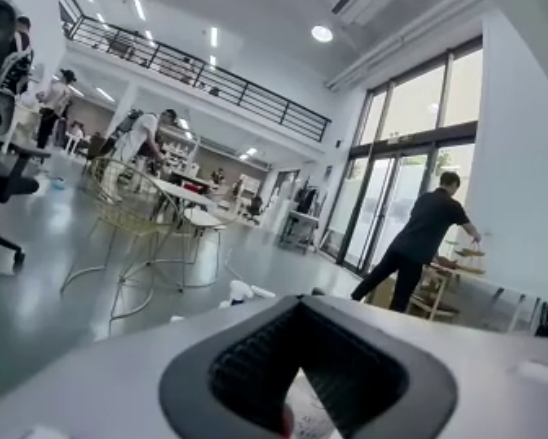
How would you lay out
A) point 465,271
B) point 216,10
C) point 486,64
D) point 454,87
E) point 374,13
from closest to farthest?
point 465,271 < point 486,64 < point 454,87 < point 374,13 < point 216,10

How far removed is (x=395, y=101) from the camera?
4.53 m

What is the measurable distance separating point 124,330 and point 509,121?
3.79 meters

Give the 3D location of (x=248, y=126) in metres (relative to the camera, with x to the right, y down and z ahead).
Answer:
(-0.665, -2.318, 5.845)

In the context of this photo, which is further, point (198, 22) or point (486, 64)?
point (198, 22)

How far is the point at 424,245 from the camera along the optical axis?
6.284ft

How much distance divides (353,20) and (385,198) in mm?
3904

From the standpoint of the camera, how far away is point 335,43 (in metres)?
5.14

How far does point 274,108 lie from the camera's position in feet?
19.70

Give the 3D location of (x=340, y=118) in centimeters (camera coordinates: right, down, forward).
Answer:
(179.9, -275.0, 613.7)

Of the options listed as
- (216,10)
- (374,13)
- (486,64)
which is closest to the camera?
(486,64)

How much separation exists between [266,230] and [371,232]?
8.908 ft

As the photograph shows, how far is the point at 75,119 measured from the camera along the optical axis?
217.95 inches

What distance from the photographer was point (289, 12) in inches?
182.35

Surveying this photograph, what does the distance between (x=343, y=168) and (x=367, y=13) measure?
11.596ft

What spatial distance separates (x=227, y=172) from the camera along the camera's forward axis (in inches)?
257.93

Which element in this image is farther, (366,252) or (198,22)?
(198,22)

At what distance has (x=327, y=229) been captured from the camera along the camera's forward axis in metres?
5.71

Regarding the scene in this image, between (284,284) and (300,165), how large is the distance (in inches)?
191.38

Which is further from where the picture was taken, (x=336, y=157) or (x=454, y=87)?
(x=336, y=157)

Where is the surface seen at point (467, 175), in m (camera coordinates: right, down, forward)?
(2.584, -0.507, 2.678)

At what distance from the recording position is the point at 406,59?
395.5cm

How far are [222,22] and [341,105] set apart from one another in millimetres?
4058
